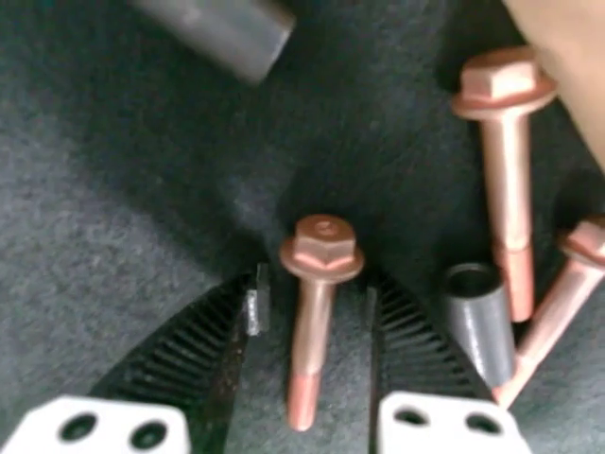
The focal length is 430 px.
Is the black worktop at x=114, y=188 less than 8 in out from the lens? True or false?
True.
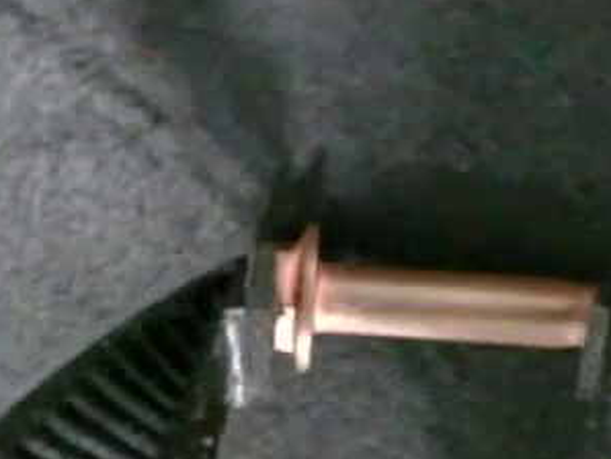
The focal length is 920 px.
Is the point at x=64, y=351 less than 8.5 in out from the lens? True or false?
True.
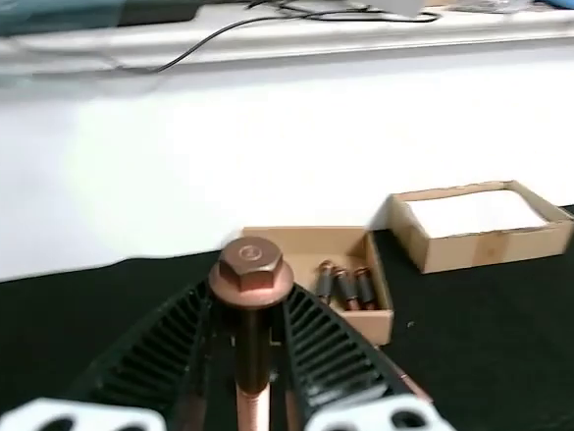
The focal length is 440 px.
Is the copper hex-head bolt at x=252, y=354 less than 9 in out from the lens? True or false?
True.
